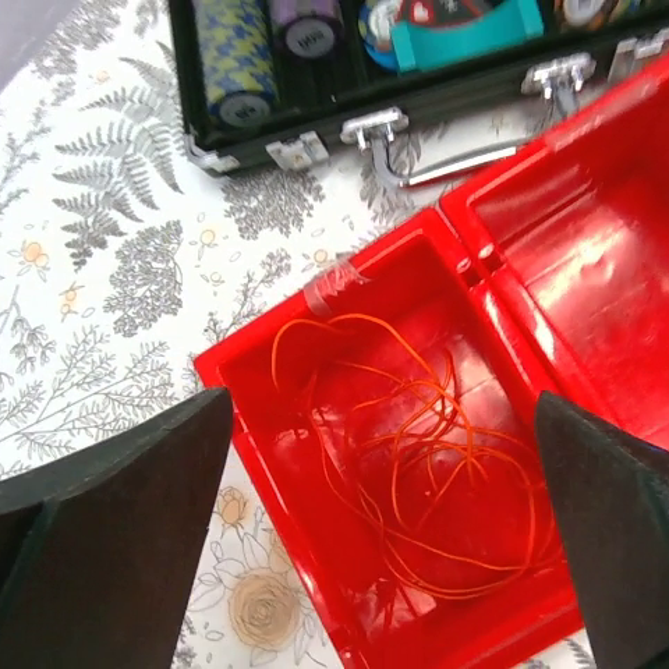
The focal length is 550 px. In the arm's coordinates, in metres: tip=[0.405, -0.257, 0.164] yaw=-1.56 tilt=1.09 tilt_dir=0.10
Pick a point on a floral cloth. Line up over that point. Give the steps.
Floral cloth: at (108, 261)
Going straight down, the gripper lands at: (431, 428)
Offset right in the picture ≈ -0.199 m
Offset up in the picture ≈ 0.101 m
Picture right, in the arm's axes = (cos(yaw), sin(yaw)) = (cos(-1.56), sin(-1.56)) = (0.011, -1.000)
Picture up, in the arm's axes = (-sin(yaw), cos(yaw)) = (1.000, 0.011)
Move = offset right · picture right + offset up · picture up = -0.199 · (0.011, -1.000) + 0.101 · (1.000, 0.011) = (0.099, 0.200) m
New position = tip + move = (0.405, -0.257) + (0.099, 0.200) = (0.504, -0.057) m
Length of the move = √(0.099² + 0.200²) = 0.223 m
Already lined up (within 0.02 m)? 0.223 ≥ 0.02, so no
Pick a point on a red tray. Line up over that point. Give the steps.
Red tray: at (646, 268)
Going straight down, the gripper lands at: (431, 428)
Offset right in the picture ≈ 0.109 m
Offset up in the picture ≈ 0.079 m
Picture right, in the arm's axes = (cos(yaw), sin(yaw)) = (cos(-1.56), sin(-1.56)) = (0.011, -1.000)
Picture up, in the arm's axes = (-sin(yaw), cos(yaw)) = (1.000, 0.011)
Move = offset right · picture right + offset up · picture up = 0.109 · (0.011, -1.000) + 0.079 · (1.000, 0.011) = (0.080, -0.108) m
New position = tip + move = (0.405, -0.257) + (0.080, -0.108) = (0.485, -0.365) m
Length of the move = √(0.080² + (-0.108)²) = 0.134 m
Already lined up (within 0.02 m)? 0.134 ≥ 0.02, so no
